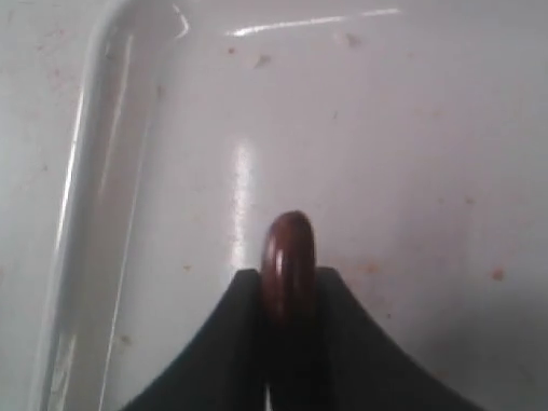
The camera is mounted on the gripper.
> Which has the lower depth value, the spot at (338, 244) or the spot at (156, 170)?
The spot at (338, 244).
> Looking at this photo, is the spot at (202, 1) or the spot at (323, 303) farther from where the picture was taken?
The spot at (202, 1), it's more distant.
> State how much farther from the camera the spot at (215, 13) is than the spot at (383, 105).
21 millimeters more distance.
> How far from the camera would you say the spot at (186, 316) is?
The camera is 154 millimeters from the spot at (186, 316).
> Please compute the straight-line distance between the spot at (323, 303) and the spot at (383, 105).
Approximately 60 millimeters.
